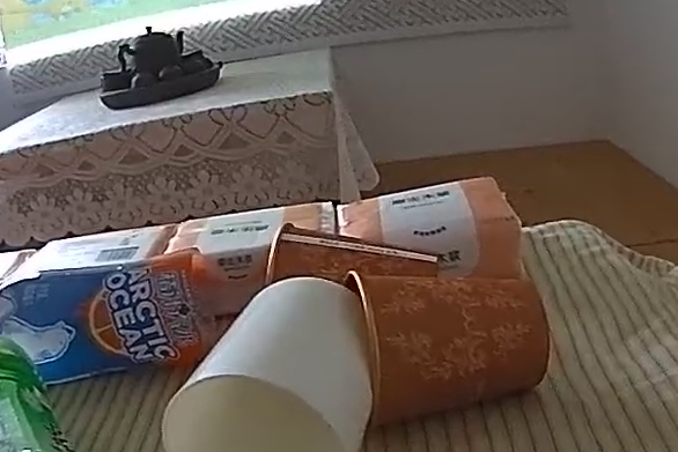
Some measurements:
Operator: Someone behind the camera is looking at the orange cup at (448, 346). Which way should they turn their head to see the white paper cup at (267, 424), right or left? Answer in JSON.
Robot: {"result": "left"}
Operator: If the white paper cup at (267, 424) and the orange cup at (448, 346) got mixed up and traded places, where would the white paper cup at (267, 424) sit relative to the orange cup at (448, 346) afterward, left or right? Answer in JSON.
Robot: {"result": "right"}
